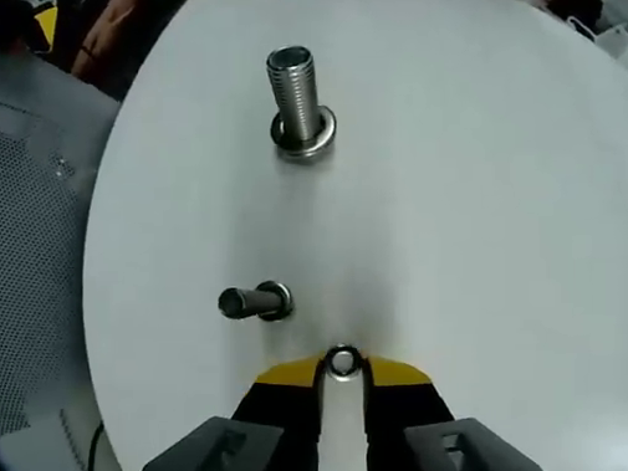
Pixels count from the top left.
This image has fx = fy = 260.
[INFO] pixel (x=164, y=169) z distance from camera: 16 cm
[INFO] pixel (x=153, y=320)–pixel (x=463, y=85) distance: 27 cm
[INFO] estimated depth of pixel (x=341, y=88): 16 cm
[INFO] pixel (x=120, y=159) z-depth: 17 cm
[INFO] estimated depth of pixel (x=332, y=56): 17 cm
